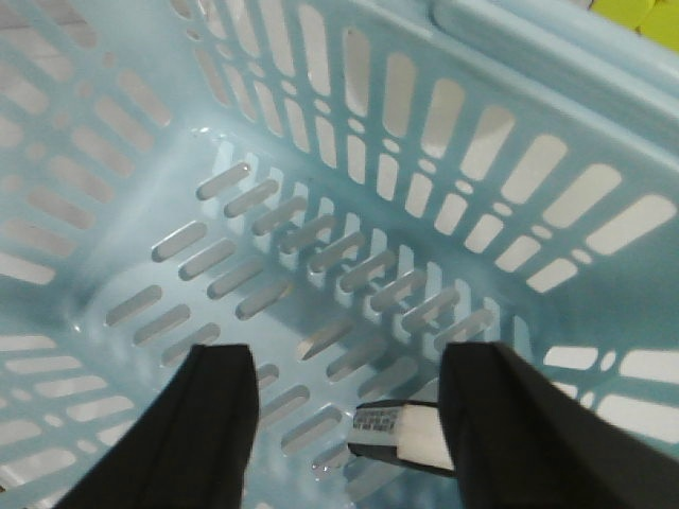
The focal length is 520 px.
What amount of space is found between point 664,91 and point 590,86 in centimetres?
1.8

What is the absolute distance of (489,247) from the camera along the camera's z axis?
0.275 metres

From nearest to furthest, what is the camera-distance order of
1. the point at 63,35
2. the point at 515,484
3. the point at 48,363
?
1. the point at 515,484
2. the point at 63,35
3. the point at 48,363

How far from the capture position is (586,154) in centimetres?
16.8

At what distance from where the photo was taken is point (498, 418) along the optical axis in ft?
0.289

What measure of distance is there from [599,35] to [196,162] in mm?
254

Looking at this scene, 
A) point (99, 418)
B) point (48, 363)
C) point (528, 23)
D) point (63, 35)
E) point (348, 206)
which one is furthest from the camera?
point (348, 206)

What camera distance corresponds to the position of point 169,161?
0.335 m

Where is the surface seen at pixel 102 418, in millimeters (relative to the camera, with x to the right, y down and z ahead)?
(-113, 85, 255)

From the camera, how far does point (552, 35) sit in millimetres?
144

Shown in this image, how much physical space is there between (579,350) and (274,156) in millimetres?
206

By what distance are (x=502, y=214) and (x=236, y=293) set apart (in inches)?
6.51

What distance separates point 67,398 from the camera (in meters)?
0.253

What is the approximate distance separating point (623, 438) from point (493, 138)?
133 mm

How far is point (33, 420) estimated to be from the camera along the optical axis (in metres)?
0.222

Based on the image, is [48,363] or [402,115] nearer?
[402,115]

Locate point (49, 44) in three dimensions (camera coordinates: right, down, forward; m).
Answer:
(-0.125, -0.087, 0.230)

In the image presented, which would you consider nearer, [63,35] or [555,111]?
[555,111]

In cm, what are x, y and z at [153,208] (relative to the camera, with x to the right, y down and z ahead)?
(-11.6, -2.1, 33.3)

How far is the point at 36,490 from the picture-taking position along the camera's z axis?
0.185 metres

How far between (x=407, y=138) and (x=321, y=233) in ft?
0.371

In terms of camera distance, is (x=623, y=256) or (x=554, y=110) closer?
(x=554, y=110)

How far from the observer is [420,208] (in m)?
0.285
